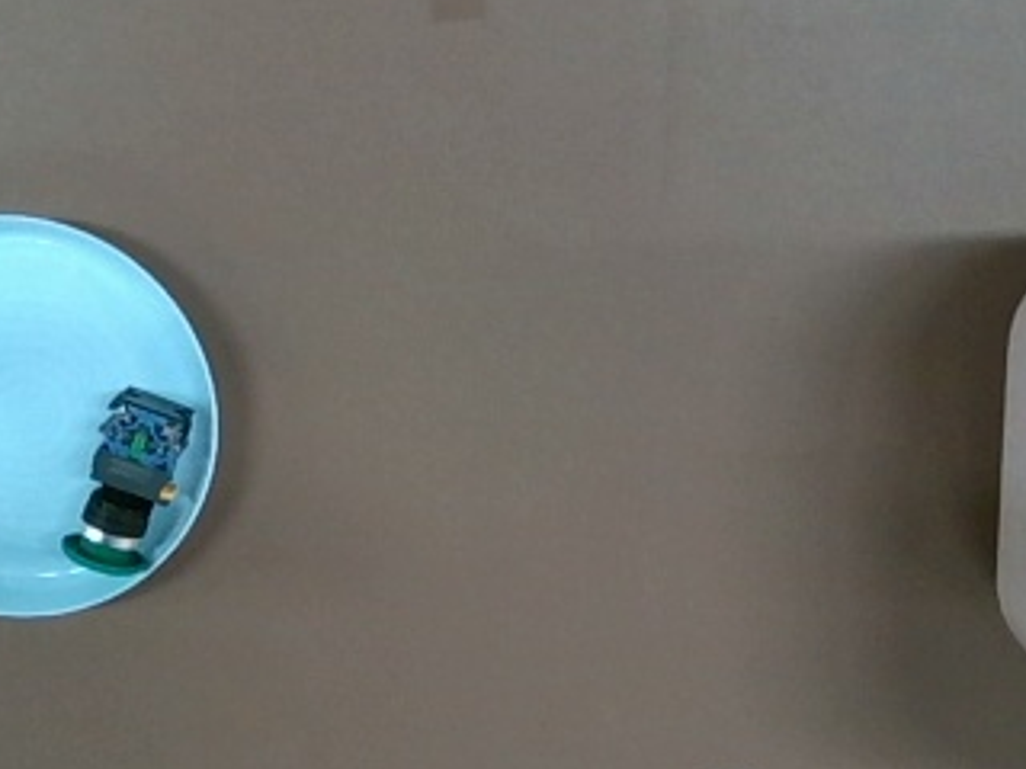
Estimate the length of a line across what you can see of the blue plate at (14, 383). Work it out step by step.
Physical size ~ 18.4 cm
Edges: (14, 216), (14, 616)
Size in pixels = 616 - 216 = 400 px
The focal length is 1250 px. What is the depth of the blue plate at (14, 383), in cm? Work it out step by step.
Distance from the camera = focal length * physical size / size in pixels = 1250 * 18.4 / 400 = 57.5 cm
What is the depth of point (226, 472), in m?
0.57
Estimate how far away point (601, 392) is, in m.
0.56
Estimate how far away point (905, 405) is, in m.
0.56
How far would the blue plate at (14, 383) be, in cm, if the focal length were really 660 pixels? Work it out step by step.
Distance from the camera = focal length * physical size / size in pixels = 660 * 18.4 / 400 = 30.4 cm
